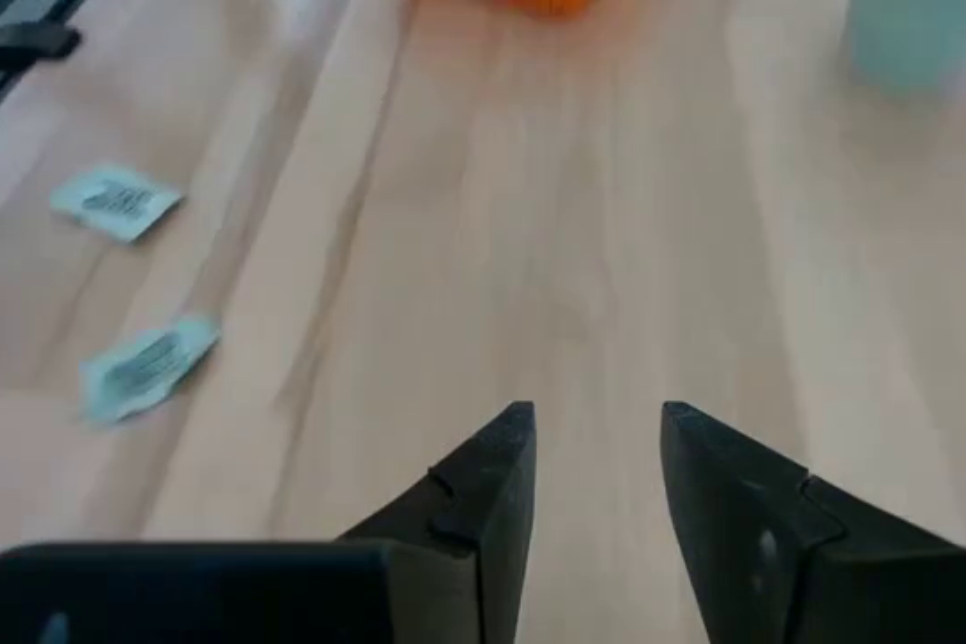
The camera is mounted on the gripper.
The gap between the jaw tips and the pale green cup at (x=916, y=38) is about 28 centimetres.
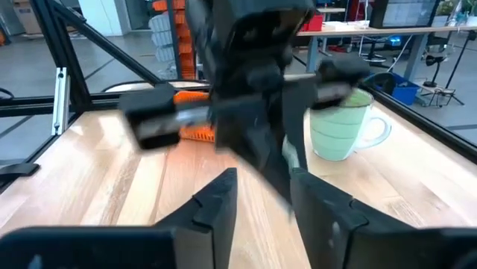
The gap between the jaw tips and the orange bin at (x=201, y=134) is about 34 centimetres.
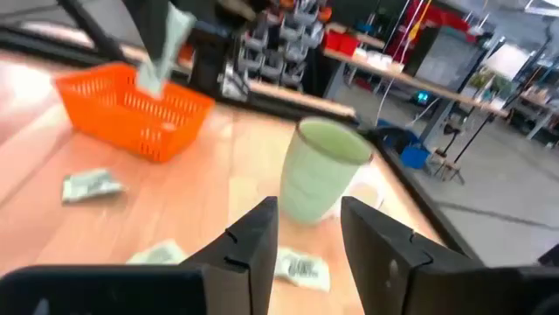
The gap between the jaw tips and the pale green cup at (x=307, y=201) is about 20 centimetres.
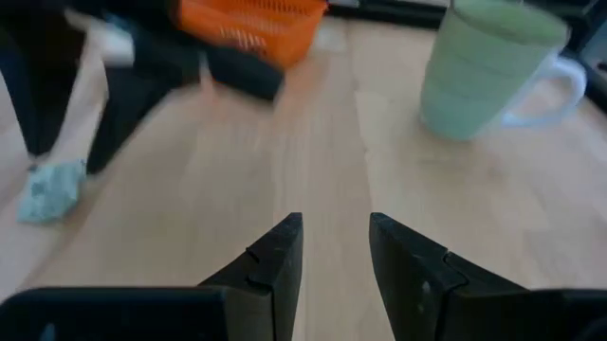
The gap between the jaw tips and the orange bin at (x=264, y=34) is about 23 centimetres.
